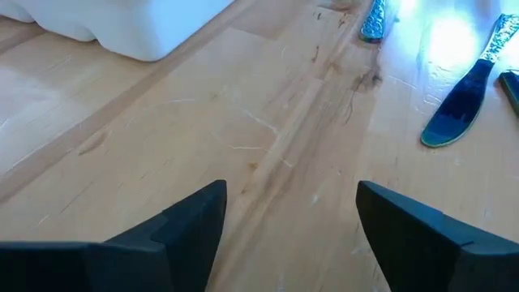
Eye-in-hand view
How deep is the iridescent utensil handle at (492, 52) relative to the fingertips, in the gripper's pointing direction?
Approx. 13 cm.
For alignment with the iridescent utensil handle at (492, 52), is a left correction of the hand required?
No.
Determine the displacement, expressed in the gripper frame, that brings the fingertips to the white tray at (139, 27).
9 cm left / 7 cm up / 8 cm forward.
